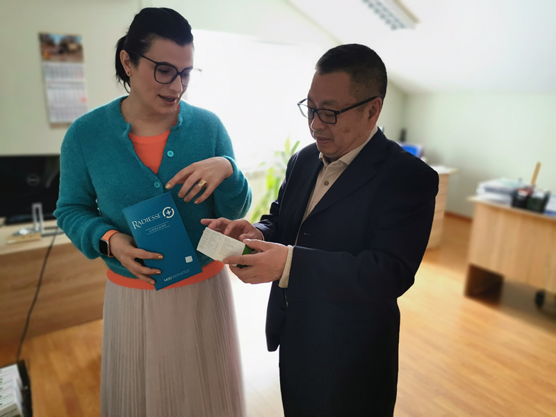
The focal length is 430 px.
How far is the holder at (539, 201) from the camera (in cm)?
285.1
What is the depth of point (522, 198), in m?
2.888
